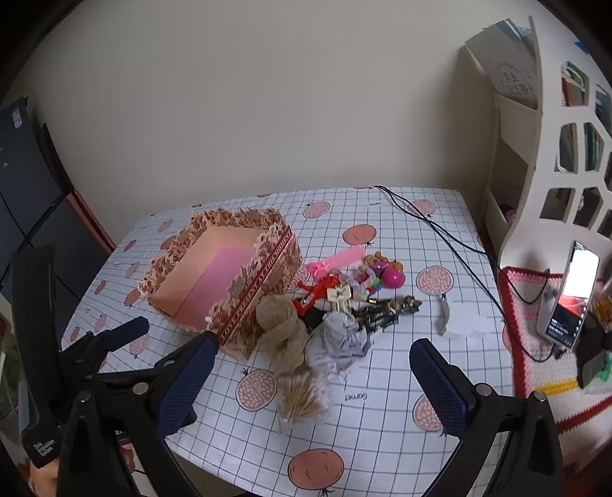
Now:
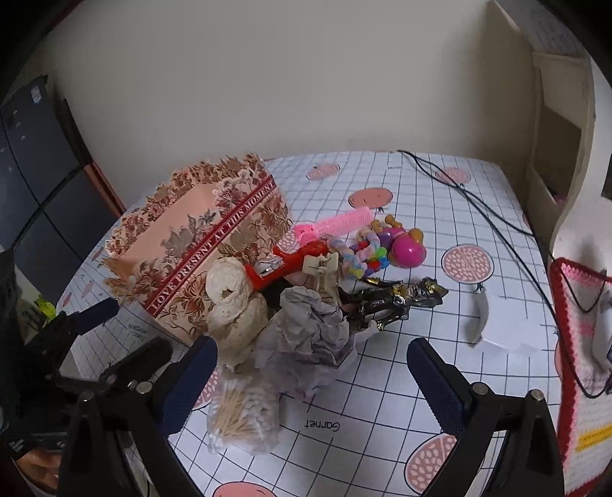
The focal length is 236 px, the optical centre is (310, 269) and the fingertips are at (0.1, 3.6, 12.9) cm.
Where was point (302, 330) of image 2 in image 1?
[342, 338]
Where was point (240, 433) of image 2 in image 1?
[308, 411]
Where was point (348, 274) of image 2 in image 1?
[357, 298]
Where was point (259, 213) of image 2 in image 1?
[284, 256]
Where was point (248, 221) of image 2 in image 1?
[277, 264]
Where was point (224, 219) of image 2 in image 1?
[263, 265]
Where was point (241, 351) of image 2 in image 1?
[298, 357]
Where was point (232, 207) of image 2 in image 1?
[267, 255]
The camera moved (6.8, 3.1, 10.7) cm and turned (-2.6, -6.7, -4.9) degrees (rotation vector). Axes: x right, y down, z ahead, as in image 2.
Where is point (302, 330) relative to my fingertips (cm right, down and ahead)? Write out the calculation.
In image 1: (342, 338)
Lens distortion: small
With the camera's turn undone = (342, 338) rotated by (2.6, 6.7, 4.9) degrees = (364, 332)
Parallax in x = 364 - 302 = 62 px
Pixels from centre = 364 - 310 = 54 px
Depth = (focal length · move right - pixels from centre · move ahead) / parallax = (236 · 6.8 - 54 · 10.7) / 62 = (1604.8 - 577.8) / 62 = 1027 / 62 = 16.6 cm
Right of the camera = (x - centre x) · depth / focal length = (302 - 310) · 16.6 / 236 = -0.6 cm
Down from the camera = (y - centre y) · depth / focal length = (330 - 269) · 16.6 / 236 = 4.3 cm
Offset = (right, down, depth) - fingertips = (-0.6, 4.3, 16.6) - (0.1, 3.6, 12.9) = (-0.7, 0.7, 3.7) cm
Between the fingers? no
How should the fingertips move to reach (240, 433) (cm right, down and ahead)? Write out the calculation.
In image 1: (308, 411)
Lens distortion: too large to triangulate
Depth by eye ≈ 14.7 cm
Right of the camera ≈ -5.5 cm
Down from the camera ≈ 13.0 cm
Offset = (right, down, depth) - fingertips = (-5.5, 13.0, 14.7) - (0.1, 3.6, 12.9) = (-5.6, 9.4, 1.8) cm
Between the fingers? no
